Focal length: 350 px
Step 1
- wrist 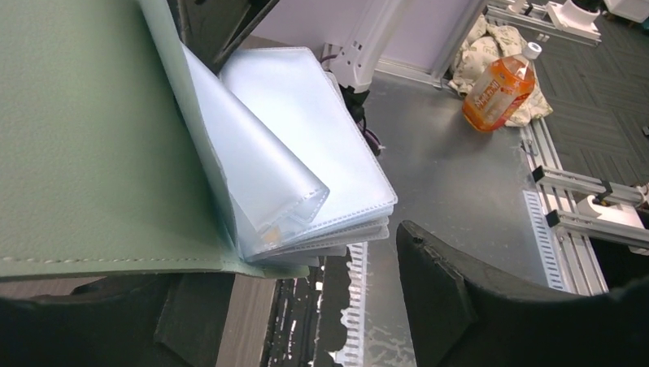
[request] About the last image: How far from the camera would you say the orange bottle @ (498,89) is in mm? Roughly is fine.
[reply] 737
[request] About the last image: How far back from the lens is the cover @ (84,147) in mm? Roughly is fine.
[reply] 73
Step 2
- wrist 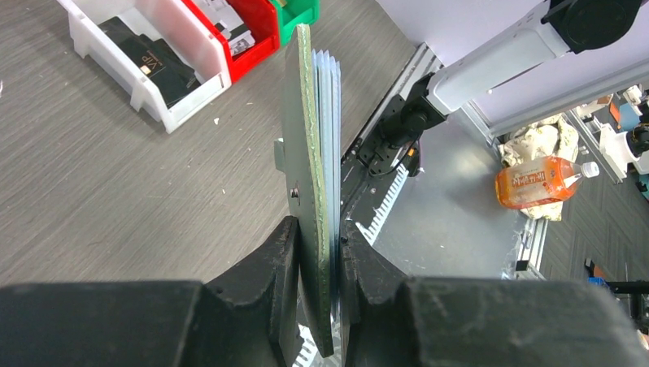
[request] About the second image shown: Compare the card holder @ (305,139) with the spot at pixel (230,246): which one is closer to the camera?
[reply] card holder @ (305,139)
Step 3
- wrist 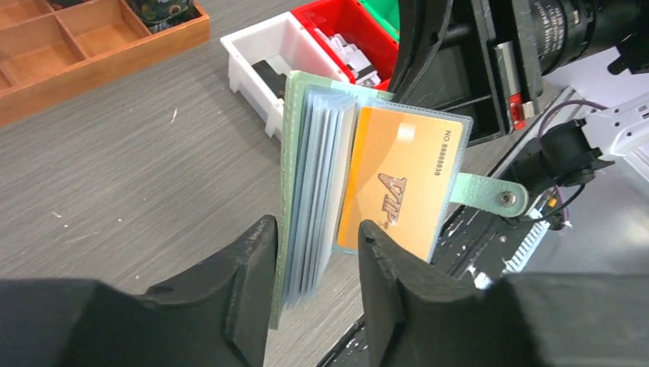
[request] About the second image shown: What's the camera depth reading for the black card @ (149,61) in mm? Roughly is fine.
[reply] 454
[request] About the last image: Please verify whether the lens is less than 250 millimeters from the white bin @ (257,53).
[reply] Nope.
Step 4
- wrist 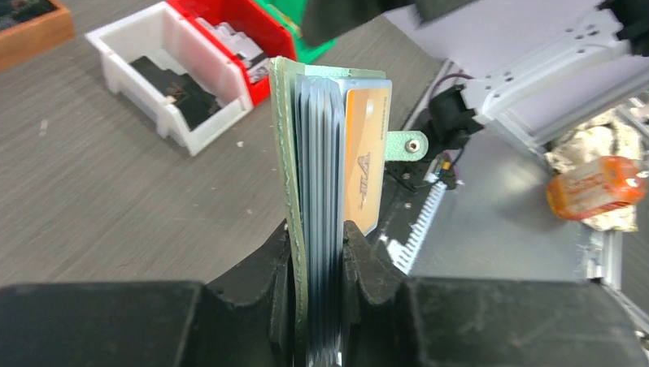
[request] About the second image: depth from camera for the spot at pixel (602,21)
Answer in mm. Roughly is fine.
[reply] 375
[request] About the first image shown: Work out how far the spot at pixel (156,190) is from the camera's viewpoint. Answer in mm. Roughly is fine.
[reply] 89
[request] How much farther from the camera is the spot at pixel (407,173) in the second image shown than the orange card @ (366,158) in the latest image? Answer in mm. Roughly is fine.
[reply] 521
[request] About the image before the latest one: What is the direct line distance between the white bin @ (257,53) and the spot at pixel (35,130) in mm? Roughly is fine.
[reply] 305
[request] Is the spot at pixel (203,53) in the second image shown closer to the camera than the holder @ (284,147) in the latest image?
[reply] Nope.
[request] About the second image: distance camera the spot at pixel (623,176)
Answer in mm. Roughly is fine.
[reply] 1287
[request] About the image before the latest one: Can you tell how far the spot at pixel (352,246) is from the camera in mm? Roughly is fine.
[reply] 204
